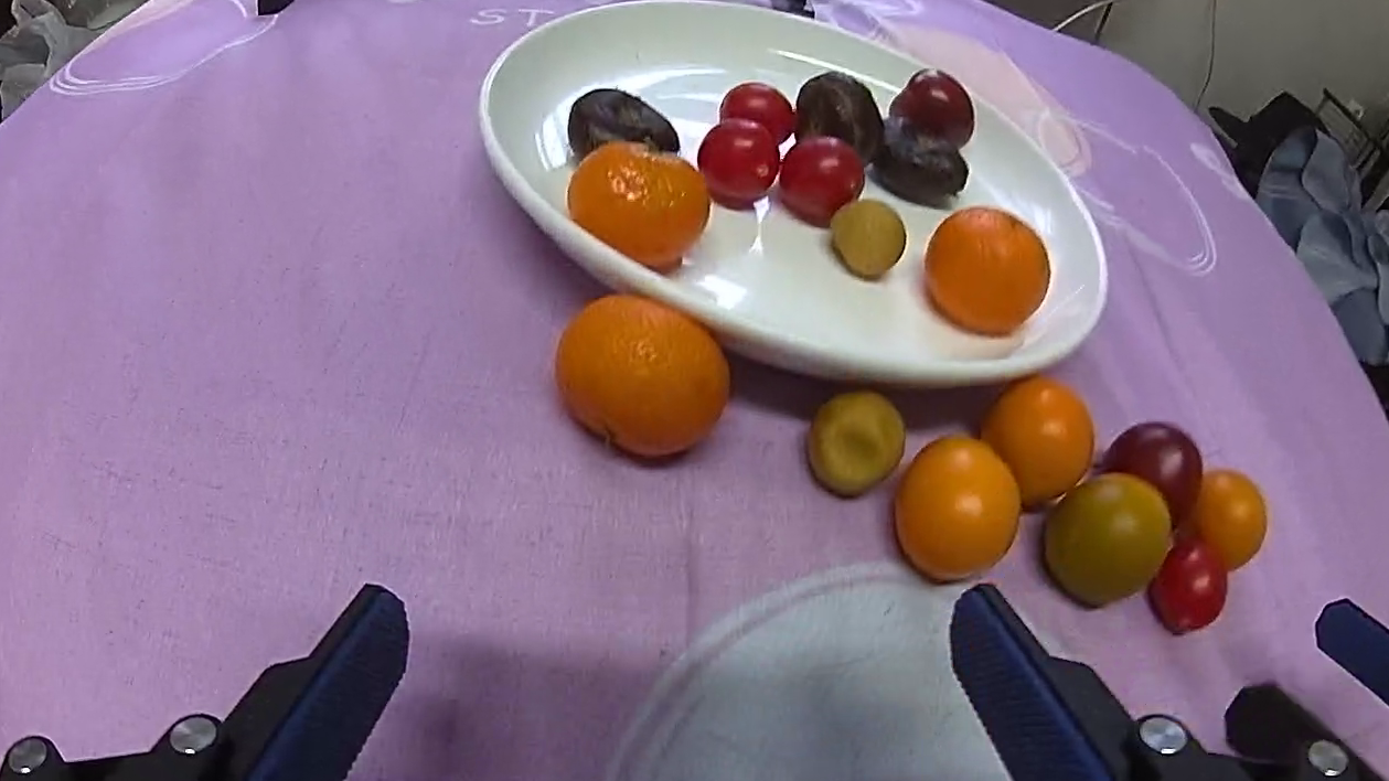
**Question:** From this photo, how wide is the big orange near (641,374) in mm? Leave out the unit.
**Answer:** 43

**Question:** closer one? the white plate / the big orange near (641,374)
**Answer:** big orange

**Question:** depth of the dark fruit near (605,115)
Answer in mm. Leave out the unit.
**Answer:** 227

